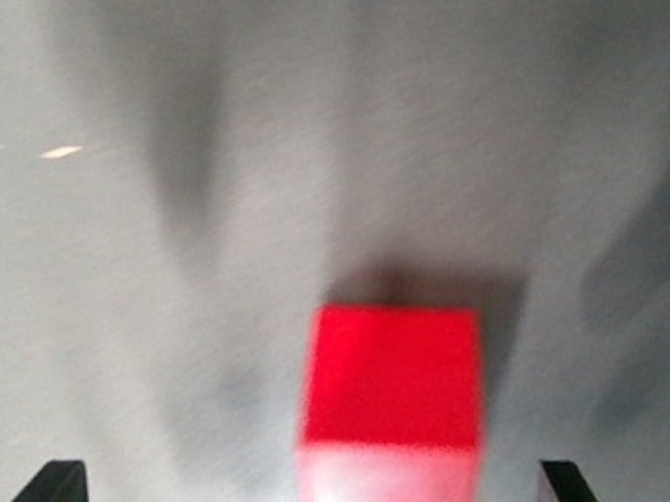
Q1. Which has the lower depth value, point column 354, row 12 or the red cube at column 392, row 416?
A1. Point column 354, row 12, I think.

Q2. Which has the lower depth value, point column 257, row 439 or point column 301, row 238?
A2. Point column 301, row 238, I think.

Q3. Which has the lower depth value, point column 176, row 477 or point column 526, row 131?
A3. Point column 526, row 131, I think.

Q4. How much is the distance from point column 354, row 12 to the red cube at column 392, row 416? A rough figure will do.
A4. Just about 3 in.

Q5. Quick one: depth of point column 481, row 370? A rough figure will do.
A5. 7 in or so.

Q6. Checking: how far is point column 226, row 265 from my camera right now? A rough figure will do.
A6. The depth is 6 in.

